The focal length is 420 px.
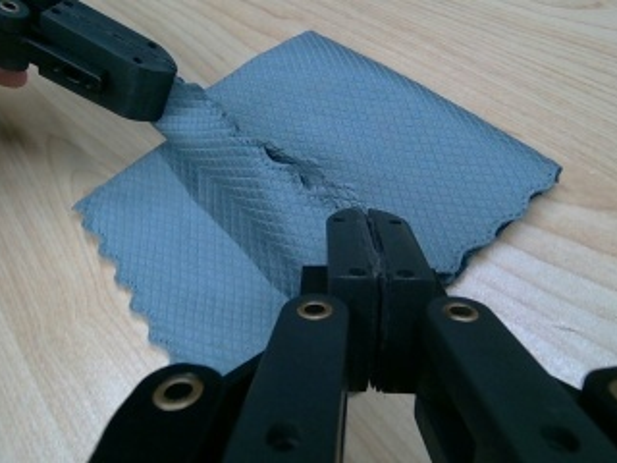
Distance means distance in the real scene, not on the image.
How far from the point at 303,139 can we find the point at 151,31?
0.464ft

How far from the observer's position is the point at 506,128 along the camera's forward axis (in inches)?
6.13

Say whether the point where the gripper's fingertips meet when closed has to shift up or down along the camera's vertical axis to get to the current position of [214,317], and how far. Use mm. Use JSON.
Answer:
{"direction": "down", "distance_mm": 18}

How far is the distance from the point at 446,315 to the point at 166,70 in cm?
12.3

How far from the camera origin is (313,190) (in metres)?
0.122

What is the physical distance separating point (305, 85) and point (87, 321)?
0.116 metres

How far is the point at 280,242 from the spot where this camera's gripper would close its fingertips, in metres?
0.024

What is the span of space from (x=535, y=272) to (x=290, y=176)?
3.11 inches

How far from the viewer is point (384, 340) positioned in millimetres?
75

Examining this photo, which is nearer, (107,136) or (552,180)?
(552,180)

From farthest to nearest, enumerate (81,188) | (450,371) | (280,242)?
(81,188)
(280,242)
(450,371)

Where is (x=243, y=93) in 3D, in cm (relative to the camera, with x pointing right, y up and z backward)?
(-2.7, 5.7, -17.5)

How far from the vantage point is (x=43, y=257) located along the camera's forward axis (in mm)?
158

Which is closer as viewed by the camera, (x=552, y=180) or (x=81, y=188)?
(x=552, y=180)

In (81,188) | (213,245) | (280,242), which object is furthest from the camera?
(81,188)

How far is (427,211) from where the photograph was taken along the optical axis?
0.401ft

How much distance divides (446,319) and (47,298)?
0.139m

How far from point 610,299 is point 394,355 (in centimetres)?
8.1

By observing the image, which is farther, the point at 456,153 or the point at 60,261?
the point at 60,261

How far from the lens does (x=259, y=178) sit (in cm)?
12.6

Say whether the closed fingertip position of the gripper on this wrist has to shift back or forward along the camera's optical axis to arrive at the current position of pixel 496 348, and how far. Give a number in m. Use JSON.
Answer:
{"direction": "back", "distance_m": 0.053}

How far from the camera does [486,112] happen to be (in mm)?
162

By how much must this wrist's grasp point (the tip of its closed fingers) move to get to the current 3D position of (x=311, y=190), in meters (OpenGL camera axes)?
(-0.013, 0.018, -0.010)

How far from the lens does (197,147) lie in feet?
0.465

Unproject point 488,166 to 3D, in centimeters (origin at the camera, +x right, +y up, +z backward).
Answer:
(5.5, 2.0, -12.5)

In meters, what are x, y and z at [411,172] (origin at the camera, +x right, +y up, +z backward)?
(0.033, 0.019, -0.131)

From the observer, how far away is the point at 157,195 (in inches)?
6.47
